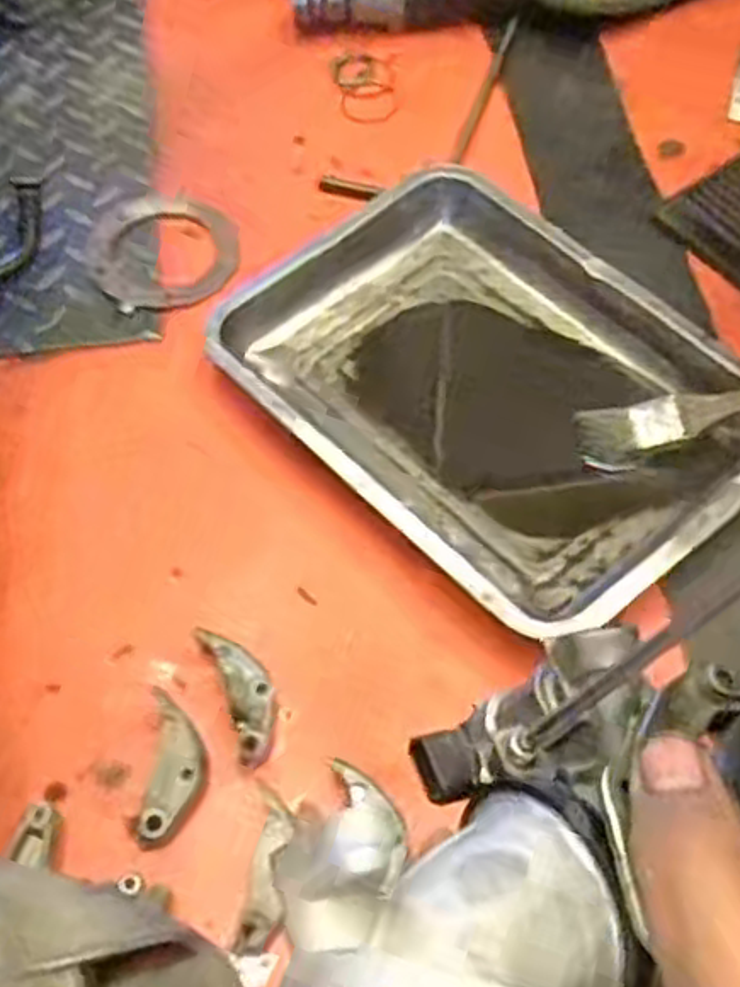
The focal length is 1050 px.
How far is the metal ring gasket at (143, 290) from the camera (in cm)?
81.8
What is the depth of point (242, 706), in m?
0.614
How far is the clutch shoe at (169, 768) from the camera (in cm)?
60.2
